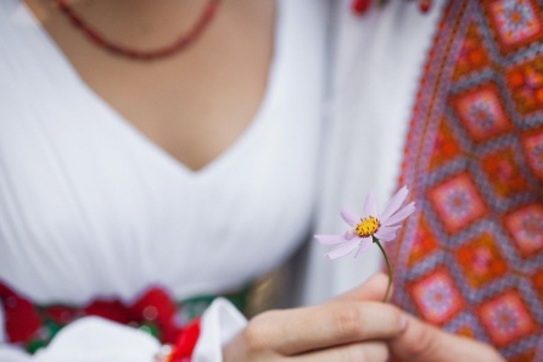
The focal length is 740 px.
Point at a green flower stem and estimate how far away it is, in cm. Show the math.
Location: (388, 269)
Edges: (375, 237), (390, 298)
Size in pixels = √((390 − 375)² + (298 − 237)²) = 63 px
Physical size ≈ 3.5 cm
Distance from the camera = focal length × physical size / size in pixels = 740 × 3.5 / 63 = 41.1 cm
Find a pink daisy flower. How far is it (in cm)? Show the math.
Location: (370, 228)
Edges: (328, 256), (413, 202)
Size in pixels = √((413 − 328)² + (256 − 202)²) = 101 px
Physical size ≈ 5.0 cm
Distance from the camera = focal length × physical size / size in pixels = 740 × 5.0 / 101 = 36.6 cm
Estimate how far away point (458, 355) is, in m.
0.467
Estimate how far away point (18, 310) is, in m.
0.556
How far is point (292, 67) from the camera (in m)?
0.599
